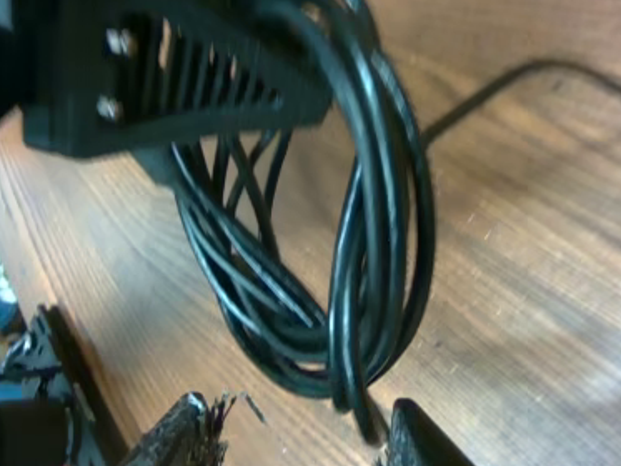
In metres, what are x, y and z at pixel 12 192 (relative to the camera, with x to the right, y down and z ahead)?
(-0.394, -0.054, 0.711)

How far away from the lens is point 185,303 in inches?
16.67

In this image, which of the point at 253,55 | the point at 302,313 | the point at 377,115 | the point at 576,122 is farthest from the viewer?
the point at 576,122

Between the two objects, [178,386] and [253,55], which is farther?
[178,386]

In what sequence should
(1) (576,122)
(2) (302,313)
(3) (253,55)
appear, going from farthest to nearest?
(1) (576,122), (2) (302,313), (3) (253,55)

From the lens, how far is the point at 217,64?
15.5 centimetres

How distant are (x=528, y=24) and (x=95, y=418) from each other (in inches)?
16.90

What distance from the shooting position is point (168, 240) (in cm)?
45.3

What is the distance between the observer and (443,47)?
0.307 meters

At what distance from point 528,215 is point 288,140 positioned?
0.161 metres

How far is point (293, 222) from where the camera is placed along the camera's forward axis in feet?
1.185

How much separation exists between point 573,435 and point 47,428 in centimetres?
37.9

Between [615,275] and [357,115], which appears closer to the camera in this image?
[357,115]

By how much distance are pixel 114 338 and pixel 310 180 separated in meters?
0.251

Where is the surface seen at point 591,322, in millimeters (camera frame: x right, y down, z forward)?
(122, 38, 233)

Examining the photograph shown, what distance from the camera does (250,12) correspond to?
0.486 ft

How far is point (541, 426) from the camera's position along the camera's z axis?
0.240 m

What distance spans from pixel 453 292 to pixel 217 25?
0.188m

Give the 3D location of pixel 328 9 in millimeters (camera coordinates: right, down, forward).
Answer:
(5, -56, 135)

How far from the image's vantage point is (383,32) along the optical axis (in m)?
0.339

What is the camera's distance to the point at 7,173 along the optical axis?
736 mm
